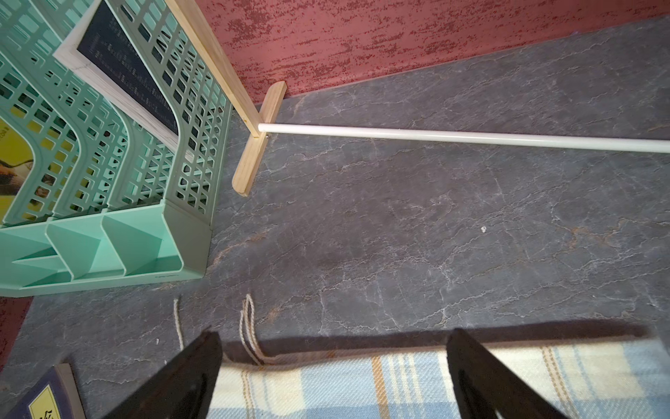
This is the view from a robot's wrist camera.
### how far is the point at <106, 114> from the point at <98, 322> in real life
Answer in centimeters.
approx 29.8 centimetres

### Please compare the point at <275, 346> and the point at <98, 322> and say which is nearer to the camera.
The point at <275, 346> is closer.

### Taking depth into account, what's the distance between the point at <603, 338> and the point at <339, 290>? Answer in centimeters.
approx 25.1 centimetres

